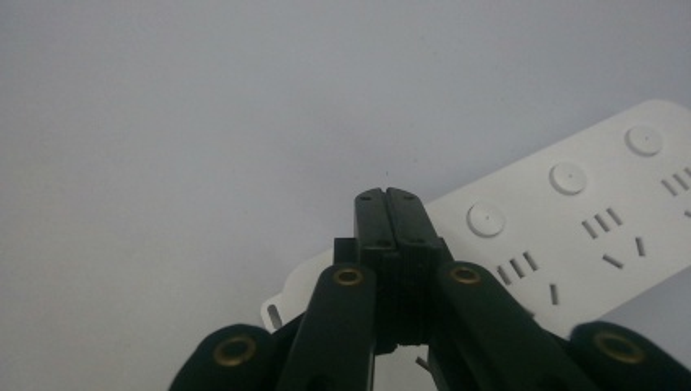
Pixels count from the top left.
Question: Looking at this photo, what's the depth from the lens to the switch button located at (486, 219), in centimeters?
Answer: 14 cm, roughly.

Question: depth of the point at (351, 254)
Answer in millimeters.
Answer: Around 87 mm.

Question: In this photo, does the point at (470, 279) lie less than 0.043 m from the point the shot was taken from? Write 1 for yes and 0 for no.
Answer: 0

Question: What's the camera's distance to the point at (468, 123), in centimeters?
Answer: Depth: 20 cm.

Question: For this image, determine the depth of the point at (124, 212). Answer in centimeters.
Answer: 18 cm.

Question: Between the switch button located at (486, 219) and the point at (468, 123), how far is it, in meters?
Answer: The distance is about 0.08 m.

